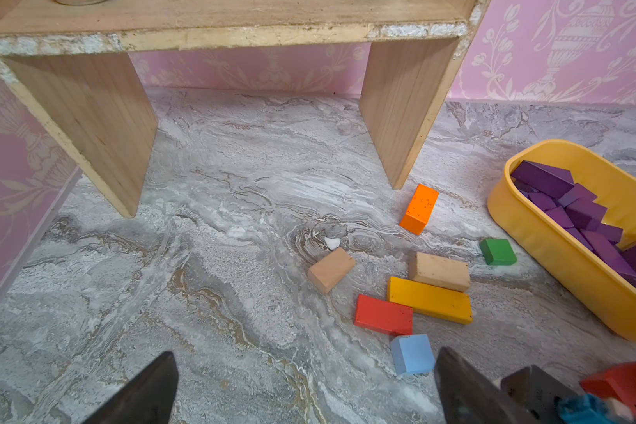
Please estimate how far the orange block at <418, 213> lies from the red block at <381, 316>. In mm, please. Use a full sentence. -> The distance separating the orange block at <418, 213> and the red block at <381, 316> is roughly 135 millimeters.
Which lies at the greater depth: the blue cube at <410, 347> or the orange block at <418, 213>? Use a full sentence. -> For the blue cube at <410, 347> versus the orange block at <418, 213>, the deeper object is the orange block.
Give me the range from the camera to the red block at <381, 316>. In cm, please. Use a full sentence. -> The distance between the lens and the red block at <381, 316> is 28.5 centimeters.
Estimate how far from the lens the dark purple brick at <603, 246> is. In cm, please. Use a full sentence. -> The dark purple brick at <603, 246> sits 31.8 centimeters from the camera.
